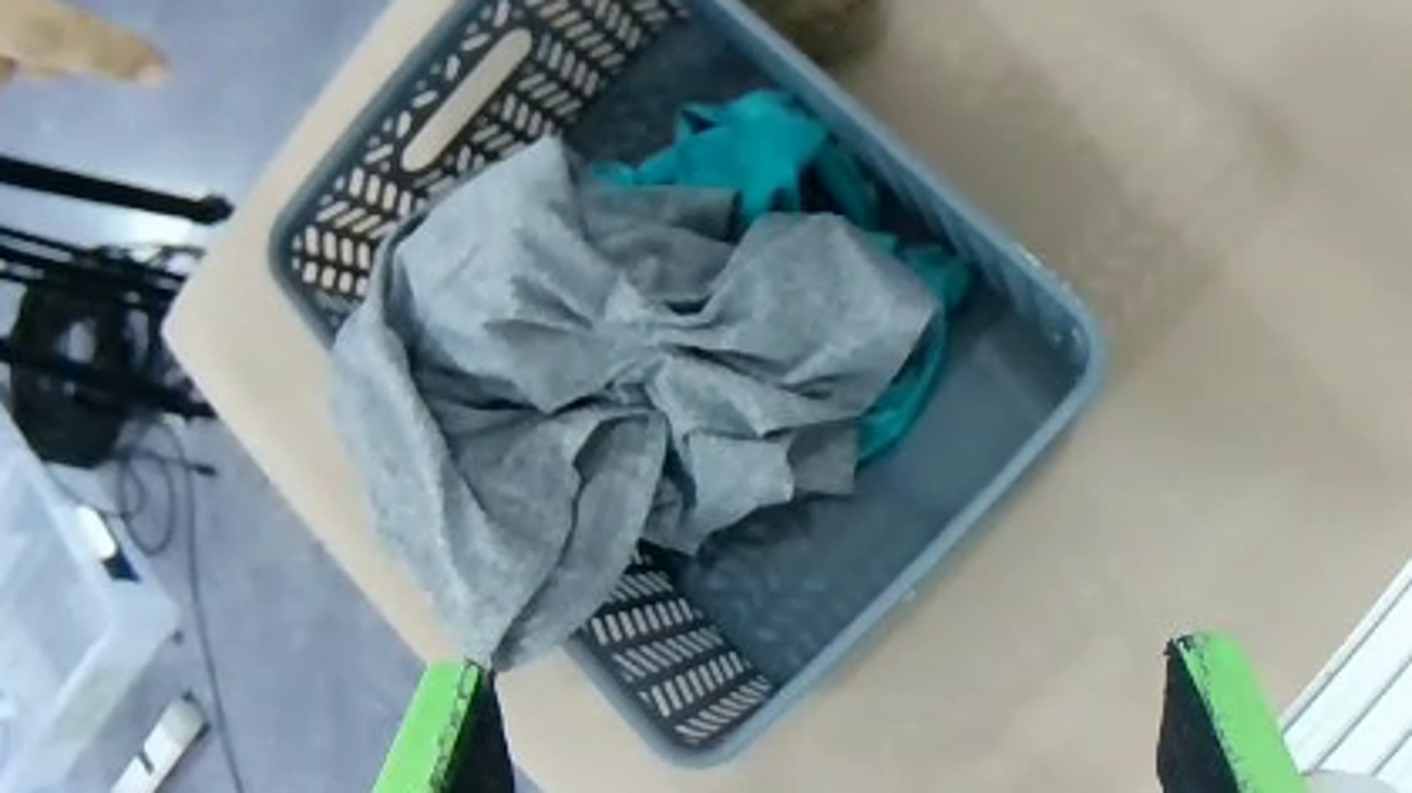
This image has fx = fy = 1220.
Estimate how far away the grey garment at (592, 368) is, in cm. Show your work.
Real size ≈ 21.6 cm
Endpoints: (368, 489), (854, 229)
Apparent size = √((854 − 368)² + (489 − 229)²) = 551 px
Distance = focal length × real size / apparent size = 1220 × 21.6 / 551 = 47.8 cm
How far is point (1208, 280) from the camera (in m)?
0.520
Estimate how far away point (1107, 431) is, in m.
0.522
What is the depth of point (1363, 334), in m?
0.496
